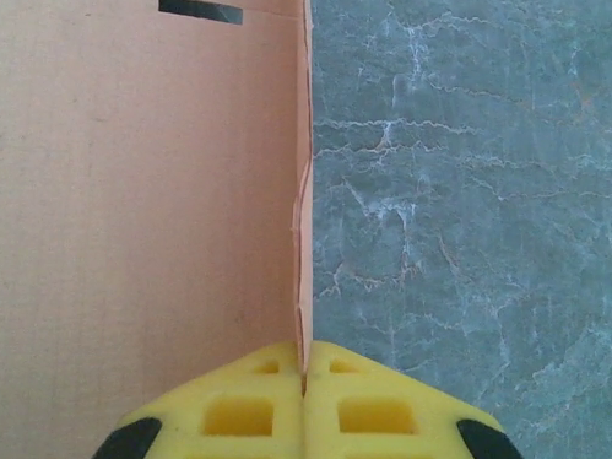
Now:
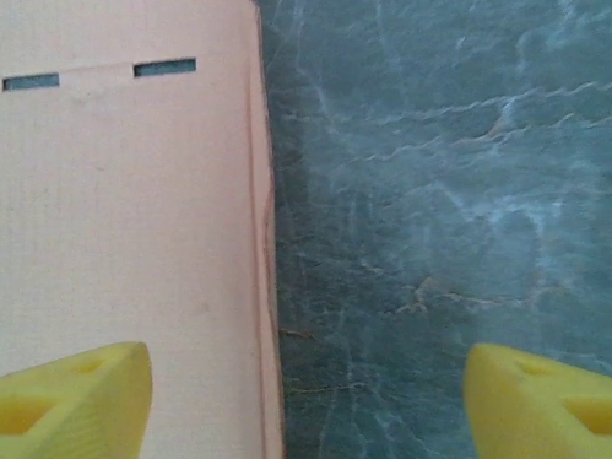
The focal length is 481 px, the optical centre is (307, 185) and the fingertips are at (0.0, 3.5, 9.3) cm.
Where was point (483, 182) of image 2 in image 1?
[374, 185]
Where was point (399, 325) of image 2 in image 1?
[322, 307]
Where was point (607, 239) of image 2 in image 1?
[436, 232]
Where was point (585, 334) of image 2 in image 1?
[427, 300]
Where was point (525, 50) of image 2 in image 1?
[396, 88]
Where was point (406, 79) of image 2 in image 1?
[326, 91]
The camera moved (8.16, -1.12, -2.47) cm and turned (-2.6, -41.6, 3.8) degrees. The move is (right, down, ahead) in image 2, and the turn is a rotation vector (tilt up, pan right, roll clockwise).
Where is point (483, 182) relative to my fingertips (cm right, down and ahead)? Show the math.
Match in image 1: (374, 185)
Lens distortion: small
Without the rotation = (374, 185) rotated by (2.6, 41.6, -3.8) degrees = (870, 133)
Parallax in x = 870 - 483 = 387 px
Pixels from centre = 870 - 307 = 563 px
Depth = (focal length · move right - pixels from centre · move ahead) / parallax = (481 · 8.16 - 563 · (-2.47)) / 387 = (3924.96 - (-1390.61)) / 387 = 5315.57 / 387 = 13.7 cm
Right of the camera = (x - centre x) · depth / focal length = (483 - 307) · 13.7 / 481 = 5.0 cm
Down from the camera = (y - centre y) · depth / focal length = (182 - 185) · 13.7 / 481 = -0.1 cm
From the fingertips = (right, down, depth) - fingertips = (5.0, -0.1, 13.7) - (0.0, 3.5, 9.3) = (5.0, -3.6, 4.4) cm
Is that point where the fingertips would close? no
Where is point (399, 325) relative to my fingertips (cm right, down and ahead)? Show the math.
Match in image 1: (322, 307)
Lens distortion: small
Without the rotation = (322, 307) rotated by (2.6, 41.6, -3.8) degrees = (771, 308)
Parallax in x = 771 - 399 = 372 px
Pixels from centre = 771 - 307 = 464 px
Depth = (focal length · move right - pixels from centre · move ahead) / parallax = (481 · 8.16 - 464 · (-2.47)) / 372 = (3924.96 - (-1146.08)) / 372 = 5071.04 / 372 = 13.6 cm
Right of the camera = (x - centre x) · depth / focal length = (399 - 307) · 13.6 / 481 = 2.6 cm
Down from the camera = (y - centre y) · depth / focal length = (325 - 185) · 13.6 / 481 = 4.0 cm
From the fingertips = (right, down, depth) - fingertips = (2.6, 4.0, 13.6) - (0.0, 3.5, 9.3) = (2.6, 0.5, 4.3) cm
Is that point where the fingertips would close? no
